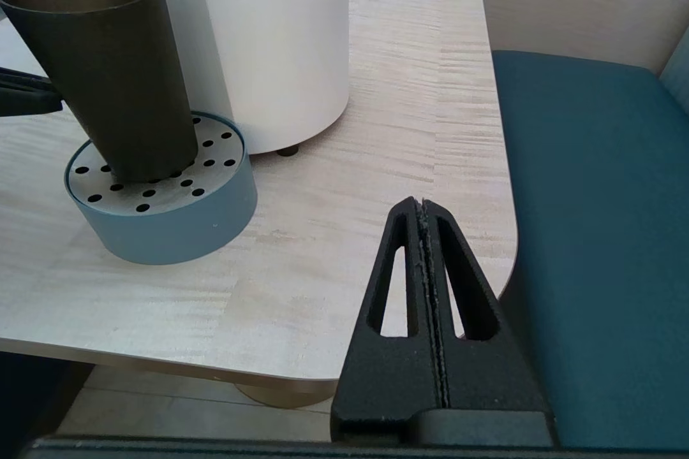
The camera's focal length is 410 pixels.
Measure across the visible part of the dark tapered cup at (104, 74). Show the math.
Physical size ≈ 7.0 cm
Endpoints: (66, 101), (171, 30)
Size in the image = √((171 − 66)² + (101 − 30)²) = 127 px
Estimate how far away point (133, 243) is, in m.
0.263
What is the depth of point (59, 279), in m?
0.272
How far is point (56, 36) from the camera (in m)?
0.197
